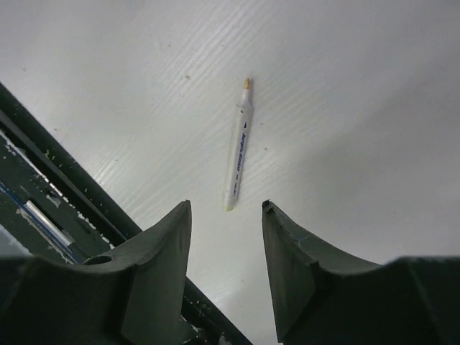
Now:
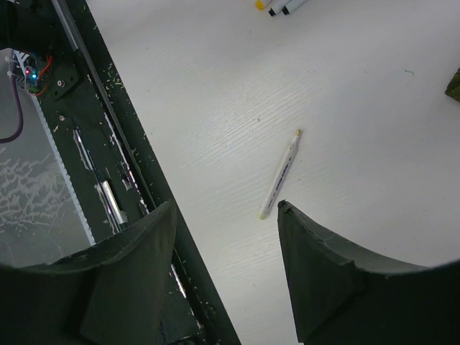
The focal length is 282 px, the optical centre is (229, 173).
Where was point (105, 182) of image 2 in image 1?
[28, 202]
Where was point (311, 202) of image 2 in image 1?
[288, 175]
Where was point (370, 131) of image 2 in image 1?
[352, 57]
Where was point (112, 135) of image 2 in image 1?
[7, 143]
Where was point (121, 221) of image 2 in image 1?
[67, 243]
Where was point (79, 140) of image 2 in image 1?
out of view
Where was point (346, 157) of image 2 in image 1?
[322, 104]
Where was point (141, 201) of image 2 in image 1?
[80, 216]
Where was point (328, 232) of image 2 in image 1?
on the gripper
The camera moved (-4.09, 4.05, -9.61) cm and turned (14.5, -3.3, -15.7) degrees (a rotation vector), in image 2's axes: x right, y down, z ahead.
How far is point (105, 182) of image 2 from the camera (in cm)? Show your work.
Same point in image 1: (28, 202)
Lens distortion: small
Without the rotation = (28, 202) rotated by (-14.5, 3.3, 15.7) degrees = (35, 219)
Disparity in x = 35 - 105 = -70 px
Pixels from centre = 35 - 229 = -194 px
Depth = (focal length · move right - pixels from centre · move ahead) / disparity = (282 · (-4.09) - (-194) · (-9.61)) / (-70) = (-1153.38 - 1864.34) / (-70) = -3017.72 / (-70) = 43.1 cm
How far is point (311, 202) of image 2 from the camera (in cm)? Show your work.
Same point in image 1: (288, 175)
Lens distortion: small
Without the rotation = (288, 175) rotated by (-14.5, 3.3, 15.7) degrees = (295, 267)
Disparity in y = 267 - 202 = 65 px
Pixels from centre = 267 - 173 = 94 px
Depth = (focal length · move down - pixels from centre · move ahead) / disparity = (282 · 4.05 - 94 · (-9.61)) / 65 = (1142.1 - (-903.34)) / 65 = 2045.44 / 65 = 31.5 cm
